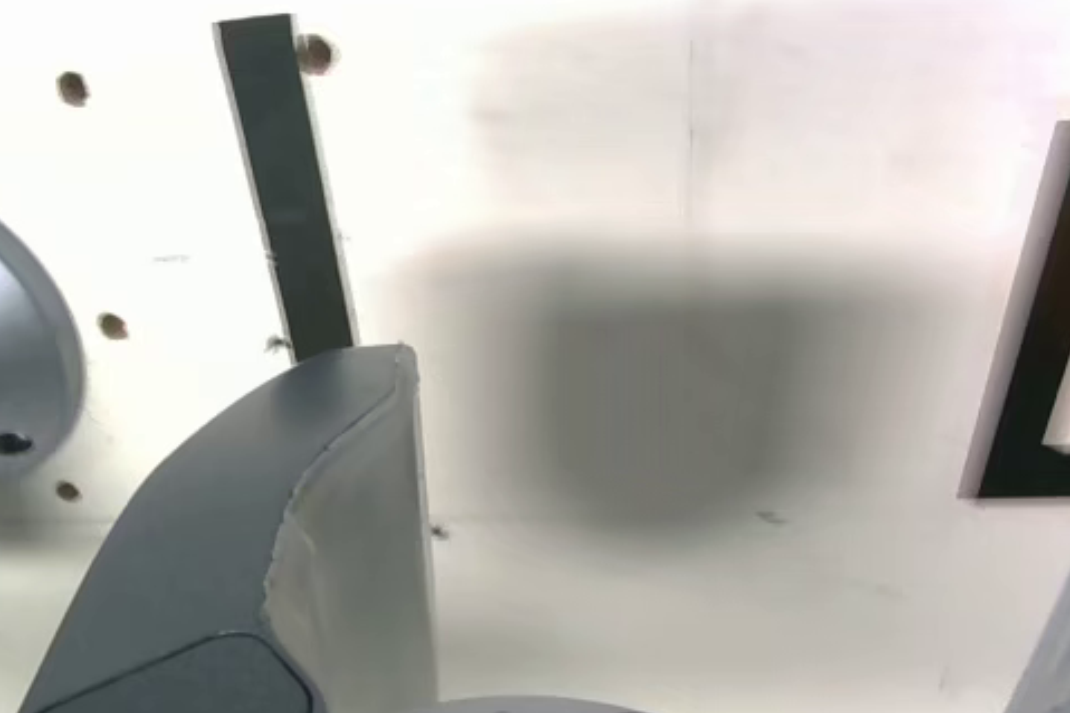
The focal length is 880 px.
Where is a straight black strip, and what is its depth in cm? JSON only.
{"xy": [262, 77], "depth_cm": 21.2}
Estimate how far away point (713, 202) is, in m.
0.21
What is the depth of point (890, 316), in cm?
22.3
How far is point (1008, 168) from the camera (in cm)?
20.0
